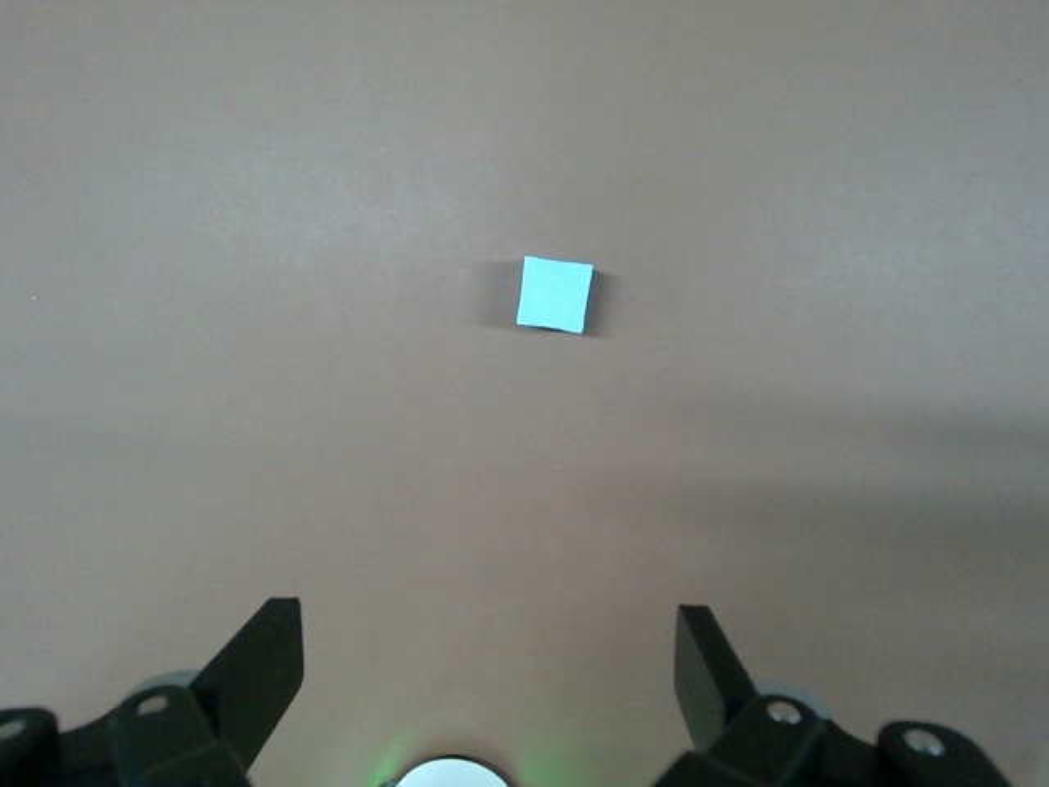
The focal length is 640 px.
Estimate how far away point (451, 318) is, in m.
0.622
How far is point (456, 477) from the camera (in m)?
0.647
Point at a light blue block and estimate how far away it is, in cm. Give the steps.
Position in the image: (554, 287)
Edge pixels: (521, 289), (588, 299)
Size in the image = √((588 − 521)² + (299 − 289)²) = 68 px
Real size ≈ 5.9 cm
Distance = focal length × real size / size in the image = 640 × 5.9 / 68 = 55.5 cm
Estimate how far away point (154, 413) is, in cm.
65.1
